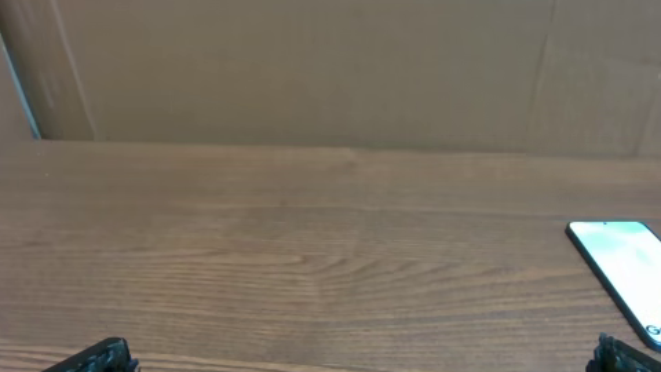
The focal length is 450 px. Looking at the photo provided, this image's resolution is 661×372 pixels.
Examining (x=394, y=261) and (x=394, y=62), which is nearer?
(x=394, y=261)

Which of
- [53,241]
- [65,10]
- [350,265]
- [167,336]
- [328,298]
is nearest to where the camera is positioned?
[167,336]

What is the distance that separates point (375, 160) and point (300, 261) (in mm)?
229

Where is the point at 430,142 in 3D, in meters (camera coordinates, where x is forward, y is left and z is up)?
(0.618, -0.139, 0.060)

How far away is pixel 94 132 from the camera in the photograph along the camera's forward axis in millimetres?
708

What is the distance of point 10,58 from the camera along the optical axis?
678 mm

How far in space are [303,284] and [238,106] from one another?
0.35 meters

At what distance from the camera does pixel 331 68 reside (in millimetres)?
592

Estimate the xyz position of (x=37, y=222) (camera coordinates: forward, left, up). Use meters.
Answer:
(0.480, 0.307, -0.039)

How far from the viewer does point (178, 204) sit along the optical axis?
0.50 metres

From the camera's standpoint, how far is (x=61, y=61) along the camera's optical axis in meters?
0.66

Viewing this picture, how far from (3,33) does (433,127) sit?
2.023ft

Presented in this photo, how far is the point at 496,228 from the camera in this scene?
1.430 feet

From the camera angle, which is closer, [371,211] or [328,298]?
[328,298]

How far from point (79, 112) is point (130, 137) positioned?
0.269 feet

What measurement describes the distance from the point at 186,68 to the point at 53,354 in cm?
42.1

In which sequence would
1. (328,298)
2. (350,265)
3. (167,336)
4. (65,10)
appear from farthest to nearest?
(65,10), (350,265), (328,298), (167,336)

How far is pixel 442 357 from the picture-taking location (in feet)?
0.98

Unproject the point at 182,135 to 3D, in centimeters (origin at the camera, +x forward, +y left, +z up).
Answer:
(68.1, 22.0, 7.4)

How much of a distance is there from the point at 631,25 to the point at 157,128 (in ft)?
2.10

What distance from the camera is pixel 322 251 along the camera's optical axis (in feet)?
1.35

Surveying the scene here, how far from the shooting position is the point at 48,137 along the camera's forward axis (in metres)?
0.73

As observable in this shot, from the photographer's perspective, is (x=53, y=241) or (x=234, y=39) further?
(x=234, y=39)
